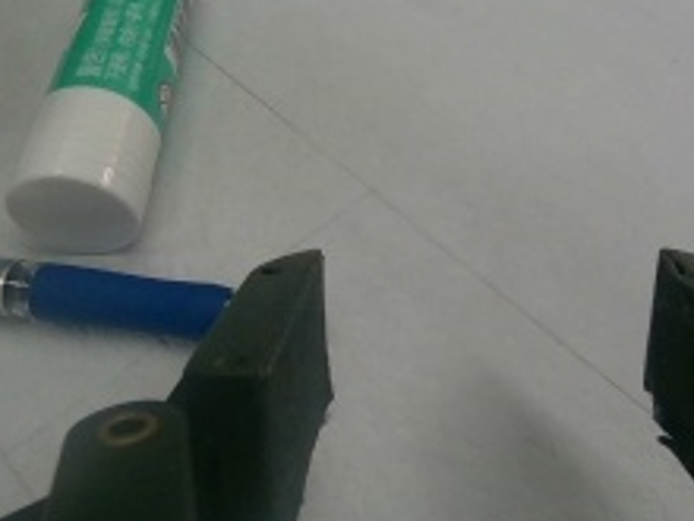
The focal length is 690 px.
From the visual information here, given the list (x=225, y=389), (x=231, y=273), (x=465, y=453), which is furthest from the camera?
(x=231, y=273)

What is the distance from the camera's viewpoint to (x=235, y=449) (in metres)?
0.07

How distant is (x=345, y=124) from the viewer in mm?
179

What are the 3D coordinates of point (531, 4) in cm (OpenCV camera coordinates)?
(5.7, -7.8, 20.5)

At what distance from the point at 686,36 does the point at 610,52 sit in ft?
0.09

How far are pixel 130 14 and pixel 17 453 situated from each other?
0.10 metres

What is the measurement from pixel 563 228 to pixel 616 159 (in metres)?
0.03

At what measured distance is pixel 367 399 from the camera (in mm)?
136

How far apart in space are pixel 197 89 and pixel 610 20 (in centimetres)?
12.2

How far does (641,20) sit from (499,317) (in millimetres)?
116

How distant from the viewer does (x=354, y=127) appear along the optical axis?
7.02 inches

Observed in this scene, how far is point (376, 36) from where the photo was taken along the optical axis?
7.83 inches

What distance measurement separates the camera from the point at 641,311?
14.3cm

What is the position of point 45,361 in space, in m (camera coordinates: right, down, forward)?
(-0.060, 0.020, 0.145)

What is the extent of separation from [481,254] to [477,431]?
4.2 centimetres

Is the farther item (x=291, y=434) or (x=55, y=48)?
(x=55, y=48)

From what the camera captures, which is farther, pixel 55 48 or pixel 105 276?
pixel 55 48

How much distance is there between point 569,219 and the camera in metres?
0.16

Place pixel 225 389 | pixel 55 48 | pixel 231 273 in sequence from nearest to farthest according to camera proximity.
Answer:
pixel 225 389, pixel 231 273, pixel 55 48

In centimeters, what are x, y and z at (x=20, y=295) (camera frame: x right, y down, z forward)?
(-6.3, 0.7, 14.2)

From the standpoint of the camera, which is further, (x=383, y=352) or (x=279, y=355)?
(x=383, y=352)

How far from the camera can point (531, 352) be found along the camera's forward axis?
13.9 cm

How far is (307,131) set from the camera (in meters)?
0.18
